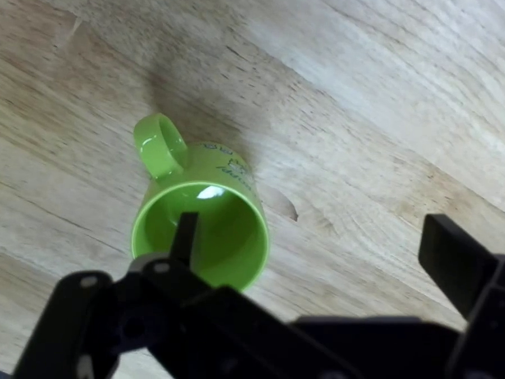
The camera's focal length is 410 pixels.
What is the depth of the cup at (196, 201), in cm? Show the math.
Real size ≈ 6.9 cm
Edges: (143, 200), (261, 203)
Size in the image = √((261 − 143)² + (203 − 200)²) = 118 px
Distance = focal length × real size / size in the image = 410 × 6.9 / 118 = 24.0 cm
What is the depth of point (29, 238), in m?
0.35
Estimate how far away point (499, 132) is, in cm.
33.8
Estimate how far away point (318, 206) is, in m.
0.35
